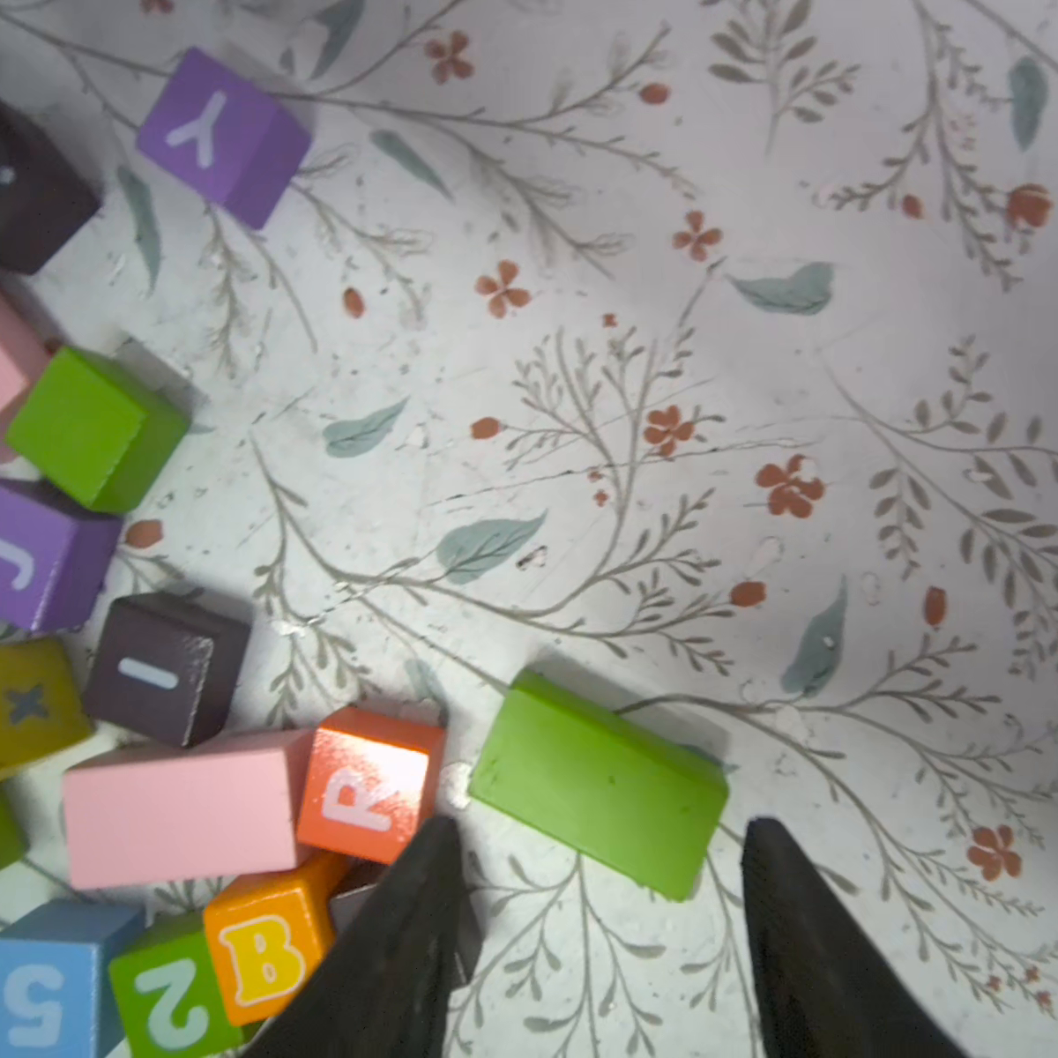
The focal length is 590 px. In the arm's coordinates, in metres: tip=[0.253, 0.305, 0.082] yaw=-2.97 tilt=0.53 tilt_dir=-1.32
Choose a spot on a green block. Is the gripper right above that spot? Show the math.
Green block: pixel (617, 791)
Where the gripper would land: (614, 755)
Offset right in the picture ~ 0.001 m
Offset up in the picture ~ -0.008 m
Picture right, in the arm's axes = (cos(yaw), sin(yaw)) = (cos(-2.97), sin(-2.97)) = (-0.985, -0.171)
Picture up, in the arm's axes = (-sin(yaw), cos(yaw)) = (0.171, -0.985)
Move = offset right * picture right + offset up * picture up = 0.001 * (-0.985, -0.171) + (-0.008) * (0.171, -0.985) = (-0.002, 0.008) m
New position = tip + move = (0.253, 0.305) + (-0.002, 0.008) = (0.251, 0.313) m
Length of the move = sqrt((-0.002)**2 + 0.008**2) = 0.008 m
Lined up (within 0.02 m)? 0.008 < 0.02, so yes
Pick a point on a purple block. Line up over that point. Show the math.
Purple block: pixel (223, 137)
Where the gripper would land: (614, 755)
Offset right in the picture ~ -0.101 m
Offset up in the picture ~ 0.145 m
Picture right, in the arm's axes = (cos(yaw), sin(yaw)) = (cos(-2.97), sin(-2.97)) = (-0.985, -0.171)
Picture up, in the arm's axes = (-sin(yaw), cos(yaw)) = (0.171, -0.985)
Move = offset right * picture right + offset up * picture up = -0.101 * (-0.985, -0.171) + 0.145 * (0.171, -0.985) = (0.124, -0.126) m
New position = tip + move = (0.253, 0.305) + (0.124, -0.126) = (0.377, 0.179) m
Length of the move = sqrt(0.124**2 + (-0.126)**2) = 0.177 m
Already lined up (within 0.02 m)? 0.177 >= 0.02, so no
